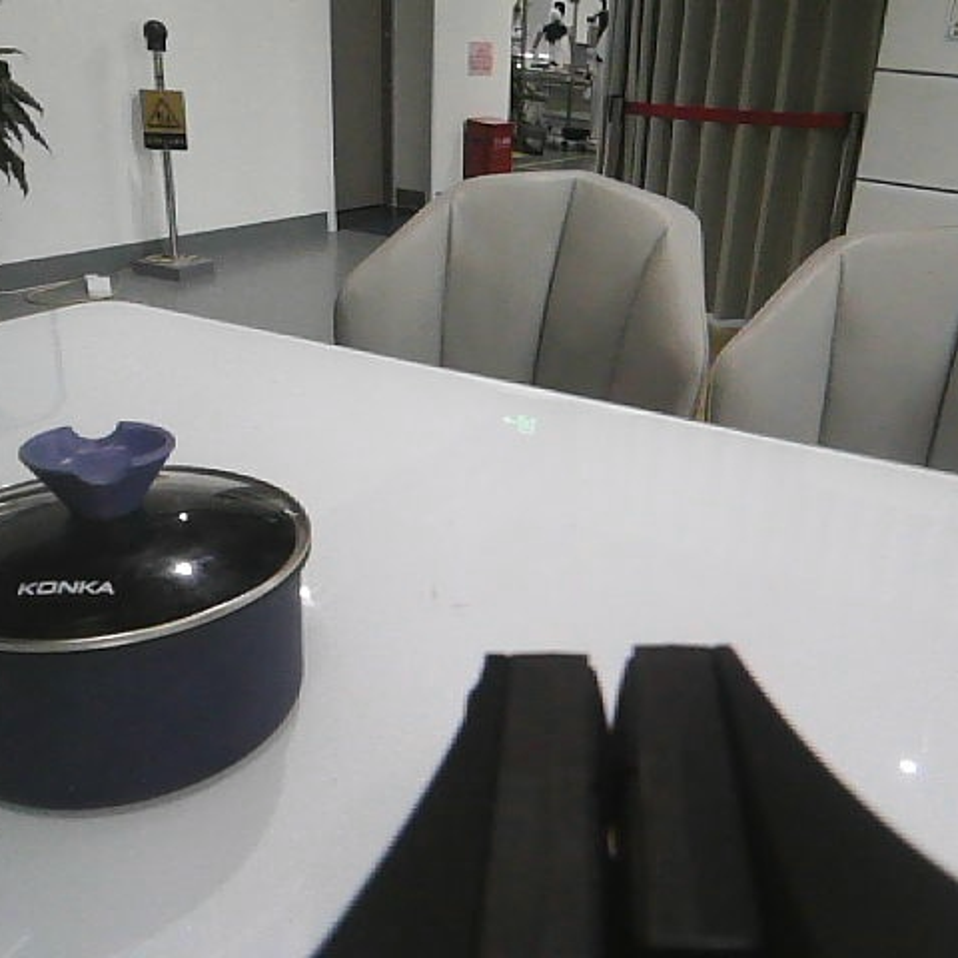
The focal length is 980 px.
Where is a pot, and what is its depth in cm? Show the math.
Position in the image: (128, 589)
Opposite edges: (131, 424), (131, 801)
Size in the image = 801 - 424 = 377 px
Physical size ≈ 16.6 cm
Depth = focal length · physical size / size in the image = 980 · 16.6 / 377 = 43.2 cm
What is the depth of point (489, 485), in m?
0.761
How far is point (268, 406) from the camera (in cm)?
87.8
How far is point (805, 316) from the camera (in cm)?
114.4
